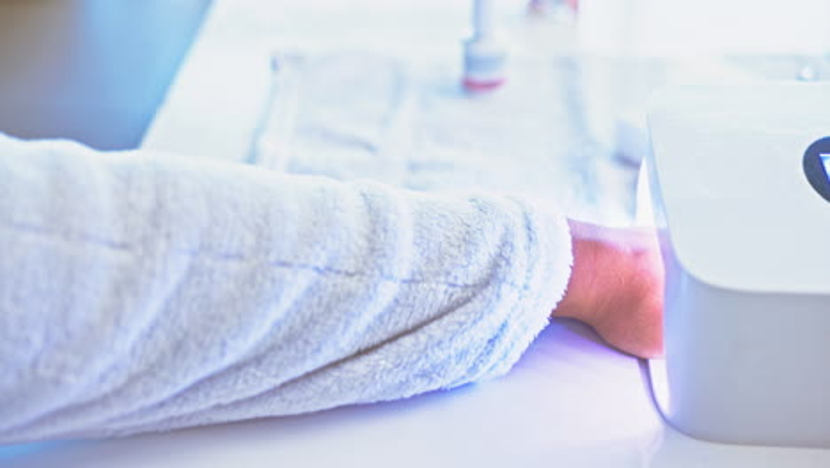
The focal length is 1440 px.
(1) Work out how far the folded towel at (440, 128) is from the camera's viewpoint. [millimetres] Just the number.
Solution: 1192
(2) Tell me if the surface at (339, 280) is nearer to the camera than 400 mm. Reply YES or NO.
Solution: NO.
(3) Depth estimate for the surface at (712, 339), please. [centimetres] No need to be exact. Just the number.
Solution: 72
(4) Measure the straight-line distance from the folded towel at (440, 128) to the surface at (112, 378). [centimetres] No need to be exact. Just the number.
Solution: 52
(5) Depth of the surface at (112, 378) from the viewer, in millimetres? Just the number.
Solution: 728
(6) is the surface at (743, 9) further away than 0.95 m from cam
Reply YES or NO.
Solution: YES.
